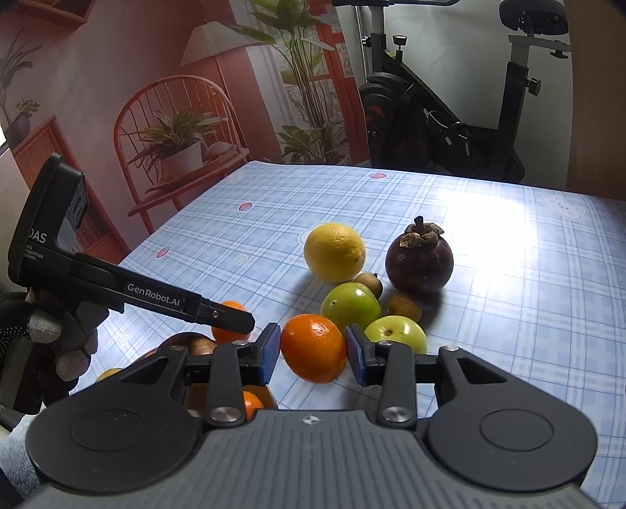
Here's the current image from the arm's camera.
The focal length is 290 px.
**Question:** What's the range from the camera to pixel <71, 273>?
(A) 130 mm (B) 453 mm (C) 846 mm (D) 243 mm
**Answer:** A

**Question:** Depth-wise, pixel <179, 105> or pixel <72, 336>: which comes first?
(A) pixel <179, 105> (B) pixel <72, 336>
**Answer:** B

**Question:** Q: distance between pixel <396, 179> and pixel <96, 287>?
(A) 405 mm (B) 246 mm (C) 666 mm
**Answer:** A

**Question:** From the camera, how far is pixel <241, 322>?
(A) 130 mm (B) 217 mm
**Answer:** B

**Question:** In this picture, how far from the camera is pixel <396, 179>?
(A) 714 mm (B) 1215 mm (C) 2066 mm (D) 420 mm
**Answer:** D

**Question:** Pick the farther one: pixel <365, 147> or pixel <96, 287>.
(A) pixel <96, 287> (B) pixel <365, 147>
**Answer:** B

